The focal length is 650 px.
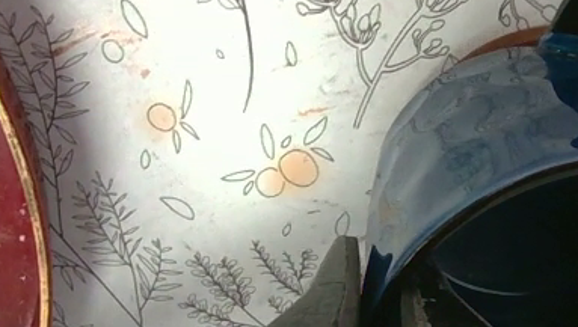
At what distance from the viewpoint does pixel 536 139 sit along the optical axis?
0.11 metres

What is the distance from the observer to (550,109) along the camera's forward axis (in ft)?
0.39

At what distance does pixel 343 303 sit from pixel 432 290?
0.049 ft

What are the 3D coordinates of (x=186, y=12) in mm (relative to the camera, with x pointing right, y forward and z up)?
(-27, 182, 41)

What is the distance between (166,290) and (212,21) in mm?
90

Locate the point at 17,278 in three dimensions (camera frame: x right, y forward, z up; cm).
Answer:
(-8.2, 21.4, -3.5)

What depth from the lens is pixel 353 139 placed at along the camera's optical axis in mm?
196

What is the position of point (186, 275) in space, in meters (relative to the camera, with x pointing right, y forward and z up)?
(-0.032, 0.217, -0.036)

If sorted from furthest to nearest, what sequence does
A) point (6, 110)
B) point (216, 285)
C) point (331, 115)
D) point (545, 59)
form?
point (216, 285) → point (331, 115) → point (6, 110) → point (545, 59)

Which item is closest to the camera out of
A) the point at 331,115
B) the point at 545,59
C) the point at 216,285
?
the point at 545,59

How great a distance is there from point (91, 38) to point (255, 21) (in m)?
0.04

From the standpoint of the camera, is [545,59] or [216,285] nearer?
[545,59]

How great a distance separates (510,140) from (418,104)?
0.06m

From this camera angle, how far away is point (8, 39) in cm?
18.7

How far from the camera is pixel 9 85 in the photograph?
0.18 meters

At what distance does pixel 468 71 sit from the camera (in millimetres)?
164

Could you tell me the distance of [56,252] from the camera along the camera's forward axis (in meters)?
0.21

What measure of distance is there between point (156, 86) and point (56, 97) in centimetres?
2.8

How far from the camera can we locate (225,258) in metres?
0.21

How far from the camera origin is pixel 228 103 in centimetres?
19.3

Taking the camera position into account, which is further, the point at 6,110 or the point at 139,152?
the point at 139,152

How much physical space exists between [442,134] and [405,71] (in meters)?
0.06

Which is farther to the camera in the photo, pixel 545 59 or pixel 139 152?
pixel 139 152
